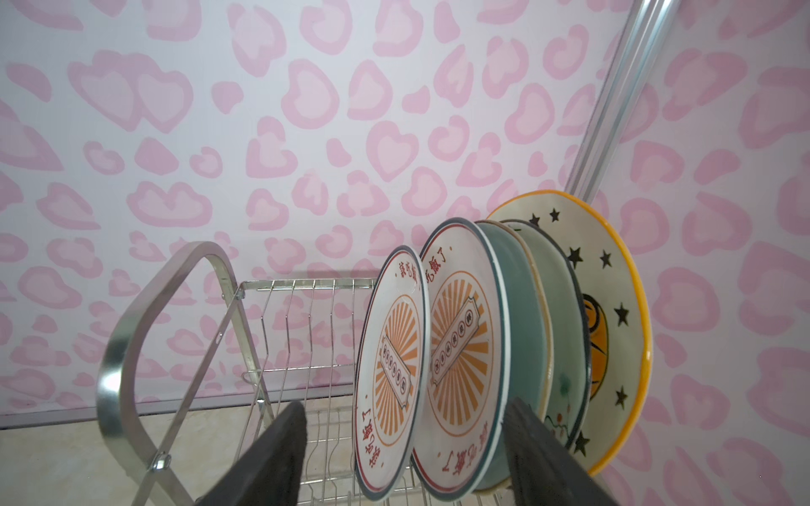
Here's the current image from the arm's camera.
If a crop mistakenly cut the part of the rack at pixel <144, 459> out of the photo, which half was removed, left or right? left
To set a sponge in the opposite half of the image from the part of the rack at pixel <144, 459>, should the robot put it in the right or left half? right
